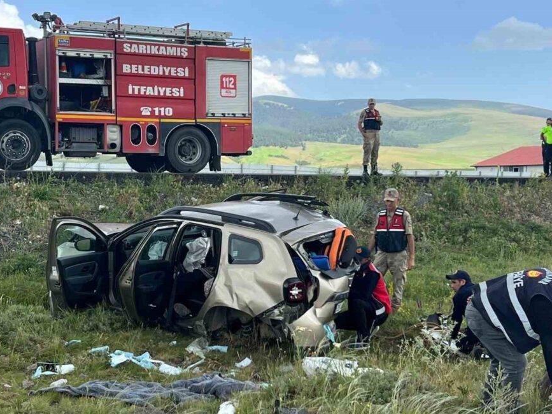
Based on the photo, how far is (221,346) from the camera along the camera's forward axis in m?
6.07

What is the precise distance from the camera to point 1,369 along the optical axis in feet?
17.6

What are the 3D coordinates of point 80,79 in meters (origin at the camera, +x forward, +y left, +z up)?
(12.08, 3.90, 2.55)

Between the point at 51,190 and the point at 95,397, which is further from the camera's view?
the point at 51,190

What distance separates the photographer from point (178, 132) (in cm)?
1298

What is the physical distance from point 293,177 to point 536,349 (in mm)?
7618

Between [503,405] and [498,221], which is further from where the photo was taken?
[498,221]

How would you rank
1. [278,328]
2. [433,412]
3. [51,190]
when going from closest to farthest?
[433,412] < [278,328] < [51,190]

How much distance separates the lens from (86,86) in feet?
40.3

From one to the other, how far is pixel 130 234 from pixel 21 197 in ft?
15.1

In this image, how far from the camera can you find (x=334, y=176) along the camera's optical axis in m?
13.3

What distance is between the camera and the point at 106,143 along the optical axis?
1234 centimetres

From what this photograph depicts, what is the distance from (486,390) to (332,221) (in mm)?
2514

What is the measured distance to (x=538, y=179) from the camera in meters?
15.0

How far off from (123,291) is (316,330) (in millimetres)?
2247

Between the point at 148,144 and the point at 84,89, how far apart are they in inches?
65.8

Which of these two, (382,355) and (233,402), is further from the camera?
(382,355)

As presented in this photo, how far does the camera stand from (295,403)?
4.27 meters

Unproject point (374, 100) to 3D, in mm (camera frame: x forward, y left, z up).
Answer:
(13116, -2096, 2268)

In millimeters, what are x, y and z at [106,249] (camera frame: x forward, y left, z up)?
(6941, 1938, -492)

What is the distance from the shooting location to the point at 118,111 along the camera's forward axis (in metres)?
12.3

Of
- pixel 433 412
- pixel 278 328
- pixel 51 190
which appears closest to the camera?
pixel 433 412

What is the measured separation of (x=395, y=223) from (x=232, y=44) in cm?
762
